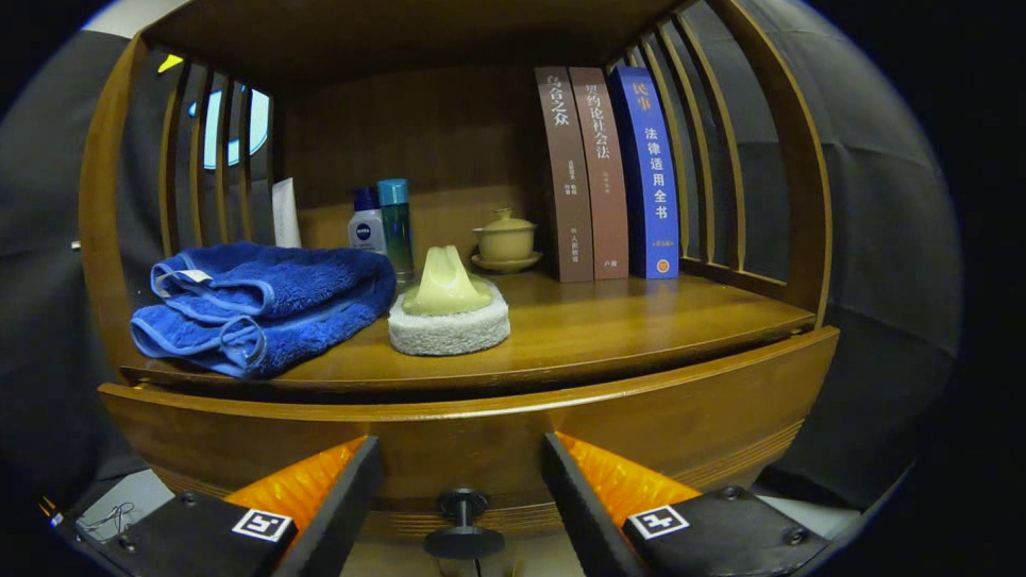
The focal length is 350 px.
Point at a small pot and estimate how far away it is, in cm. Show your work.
Position in the image: (505, 236)
Opposite edges: (477, 235), (532, 235)
Span in pixels = 532 - 477 = 55 px
Physical span ≈ 6.3 cm
Distance from the camera = focal length * physical span / span in pixels = 350 * 6.3 / 55 = 40.1 cm
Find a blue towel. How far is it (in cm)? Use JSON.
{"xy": [265, 302], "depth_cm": 17.9}
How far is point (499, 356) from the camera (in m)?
0.179
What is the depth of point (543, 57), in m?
0.380
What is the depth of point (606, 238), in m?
0.324
